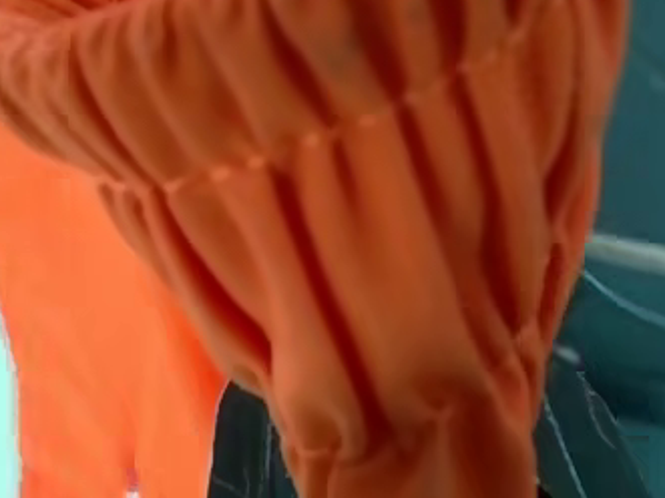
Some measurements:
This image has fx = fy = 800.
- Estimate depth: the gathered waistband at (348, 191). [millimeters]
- 69 millimeters
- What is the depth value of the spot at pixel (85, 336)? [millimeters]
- 175 millimeters
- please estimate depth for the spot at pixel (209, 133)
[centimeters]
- 6.9 centimeters
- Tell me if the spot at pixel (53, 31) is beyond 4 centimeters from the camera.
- Yep
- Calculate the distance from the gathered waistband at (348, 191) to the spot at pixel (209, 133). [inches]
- 0.5 inches
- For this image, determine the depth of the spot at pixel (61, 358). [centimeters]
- 17.8 centimeters
